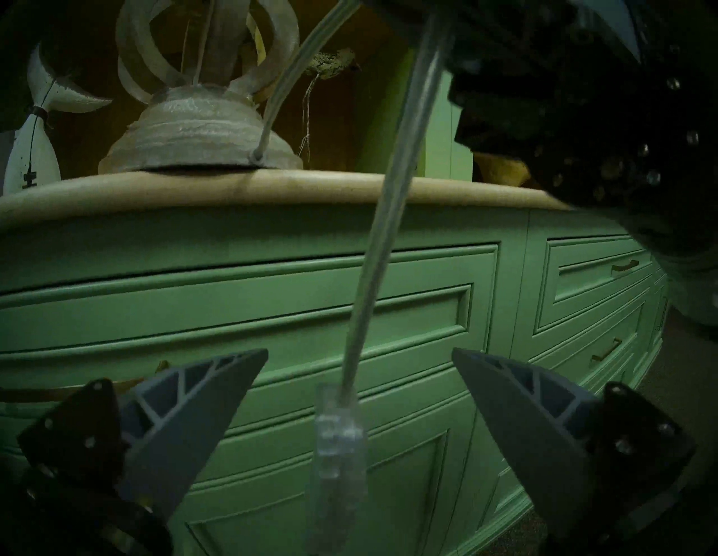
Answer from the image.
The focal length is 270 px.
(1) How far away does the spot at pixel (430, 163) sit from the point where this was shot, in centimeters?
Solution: 39.0
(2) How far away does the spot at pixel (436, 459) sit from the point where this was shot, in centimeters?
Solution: 33.2
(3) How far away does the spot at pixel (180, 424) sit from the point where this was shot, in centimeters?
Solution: 6.3
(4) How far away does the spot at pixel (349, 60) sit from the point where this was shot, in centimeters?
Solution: 42.7
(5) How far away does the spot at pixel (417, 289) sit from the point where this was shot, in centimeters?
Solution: 24.9
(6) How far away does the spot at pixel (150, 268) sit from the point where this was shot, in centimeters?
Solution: 15.3
